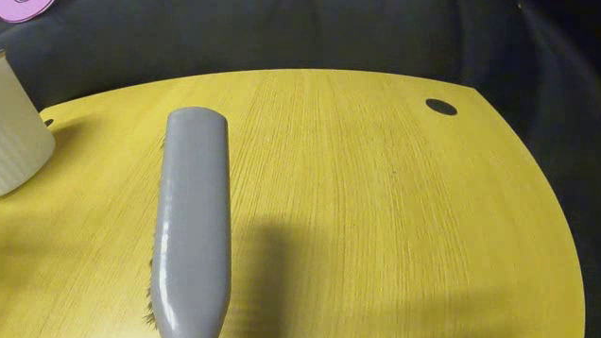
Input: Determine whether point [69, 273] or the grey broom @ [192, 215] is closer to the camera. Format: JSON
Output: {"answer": "grey broom @ [192, 215]"}
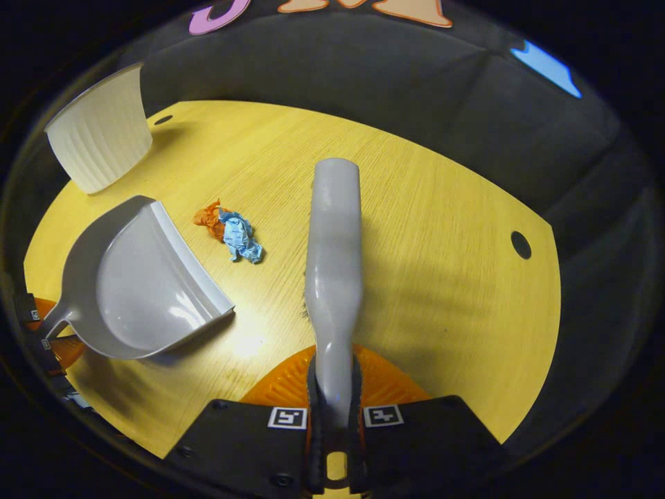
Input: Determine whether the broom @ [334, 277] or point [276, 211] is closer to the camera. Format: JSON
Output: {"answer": "broom @ [334, 277]"}
